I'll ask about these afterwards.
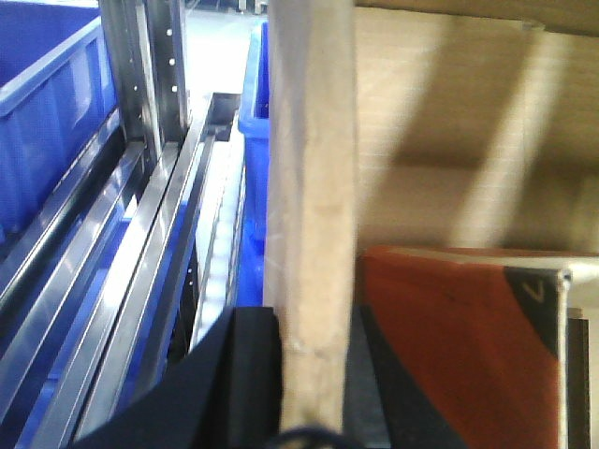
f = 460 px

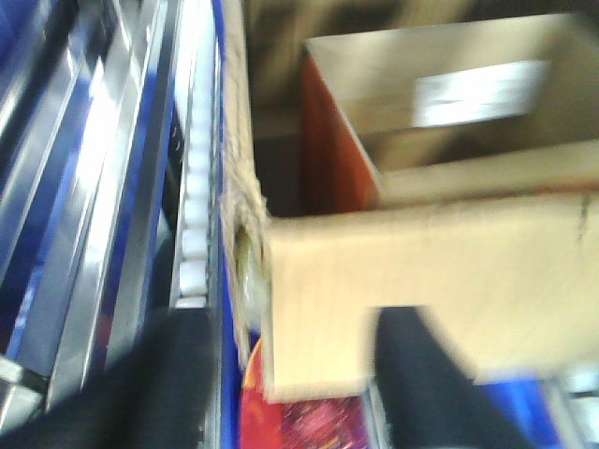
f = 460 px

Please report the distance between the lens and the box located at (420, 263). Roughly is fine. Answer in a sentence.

Its depth is about 19 centimeters.

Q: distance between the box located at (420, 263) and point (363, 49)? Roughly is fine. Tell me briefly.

approx 23 centimeters

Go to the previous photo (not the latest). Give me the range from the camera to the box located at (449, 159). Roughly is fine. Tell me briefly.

Roughly 29 centimeters from the viewpoint.

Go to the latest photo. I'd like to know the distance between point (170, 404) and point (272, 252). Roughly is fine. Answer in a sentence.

I get 8 centimeters.

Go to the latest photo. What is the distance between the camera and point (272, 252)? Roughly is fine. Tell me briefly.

Approximately 16 centimeters.

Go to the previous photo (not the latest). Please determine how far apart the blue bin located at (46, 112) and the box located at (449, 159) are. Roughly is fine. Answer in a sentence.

My estimate is 55 centimeters.

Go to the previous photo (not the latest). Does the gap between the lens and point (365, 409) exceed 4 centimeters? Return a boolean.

true

